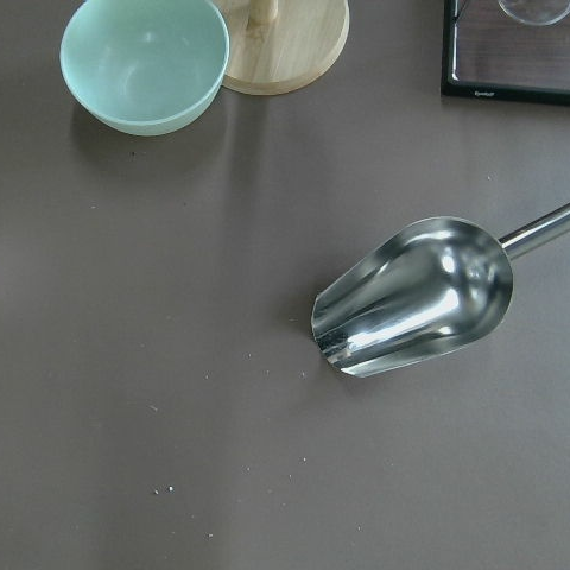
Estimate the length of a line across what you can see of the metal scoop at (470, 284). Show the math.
Physical span ≈ 8.8 cm
Opposite edges: (448, 217), (486, 332)
Span in the image = √((486 − 448)² + (332 − 217)²) = 121 px
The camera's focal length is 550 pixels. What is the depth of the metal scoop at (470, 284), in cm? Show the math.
Distance from the camera = focal length × physical span ÷ span in the image = 550 × 8.8 ÷ 121 = 40.0 cm
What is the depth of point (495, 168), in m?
0.460
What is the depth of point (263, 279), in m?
0.445
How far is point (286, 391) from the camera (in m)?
0.424
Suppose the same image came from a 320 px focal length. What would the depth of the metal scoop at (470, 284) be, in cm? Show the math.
Distance from the camera = focal length × physical span ÷ span in the image = 320 × 8.8 ÷ 121 = 23.3 cm
